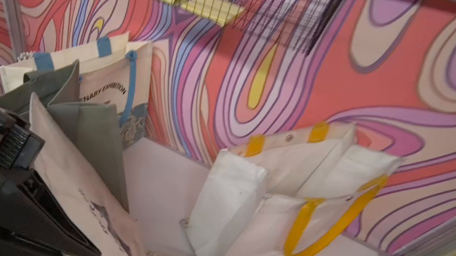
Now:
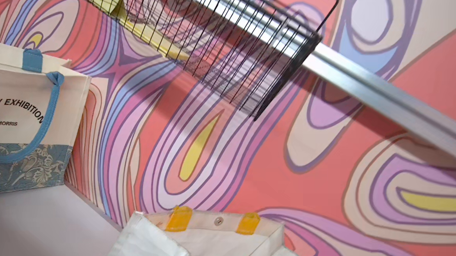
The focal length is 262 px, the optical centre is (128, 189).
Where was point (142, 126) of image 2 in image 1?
[206, 71]
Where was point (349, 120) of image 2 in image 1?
[416, 7]
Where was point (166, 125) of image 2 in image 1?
[228, 64]
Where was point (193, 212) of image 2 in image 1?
[265, 137]
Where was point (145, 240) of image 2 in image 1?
[232, 168]
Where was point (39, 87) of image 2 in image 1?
[121, 67]
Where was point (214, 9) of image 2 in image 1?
out of view
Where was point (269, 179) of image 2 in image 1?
[337, 86]
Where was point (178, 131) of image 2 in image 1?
[240, 66]
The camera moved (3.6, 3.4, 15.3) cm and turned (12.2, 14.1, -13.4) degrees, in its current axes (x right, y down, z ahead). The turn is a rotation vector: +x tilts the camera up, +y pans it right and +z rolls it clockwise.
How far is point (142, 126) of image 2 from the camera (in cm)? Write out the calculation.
In image 1: (206, 71)
Lens distortion: small, but non-square pixels can throw off triangulation
Estimated depth: about 56.4 cm
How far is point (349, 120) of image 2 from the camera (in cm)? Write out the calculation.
In image 1: (416, 7)
Lens distortion: small, but non-square pixels can throw off triangulation
Estimated depth: about 40.1 cm
